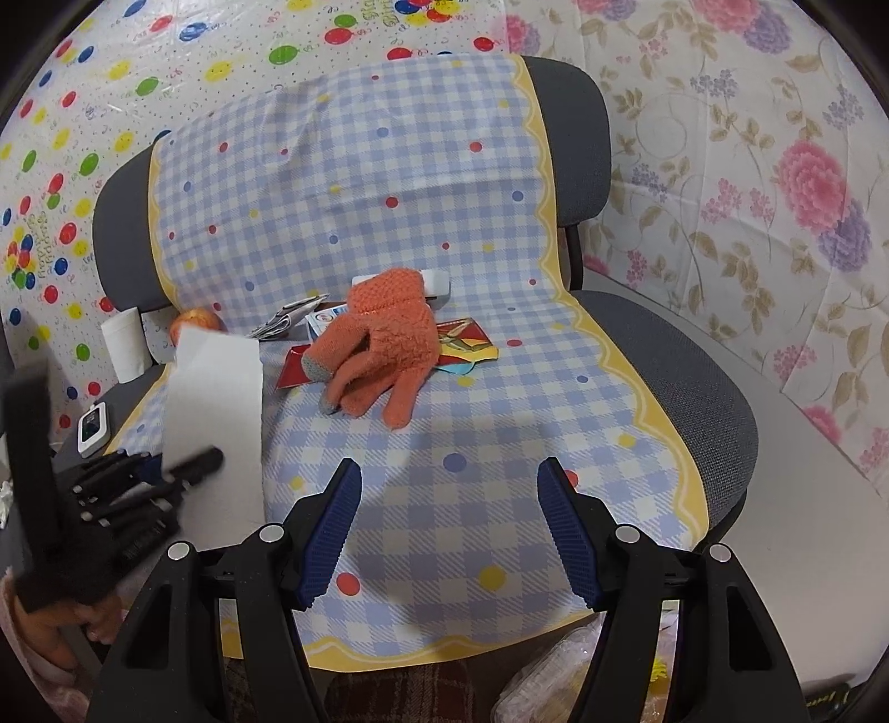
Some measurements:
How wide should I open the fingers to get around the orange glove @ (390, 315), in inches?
3.5 in.

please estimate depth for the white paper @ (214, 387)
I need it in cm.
21.0 cm.

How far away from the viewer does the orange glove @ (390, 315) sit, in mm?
270 mm.

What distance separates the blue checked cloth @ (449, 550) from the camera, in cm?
17.4 cm.

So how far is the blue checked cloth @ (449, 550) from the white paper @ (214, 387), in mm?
198 mm.

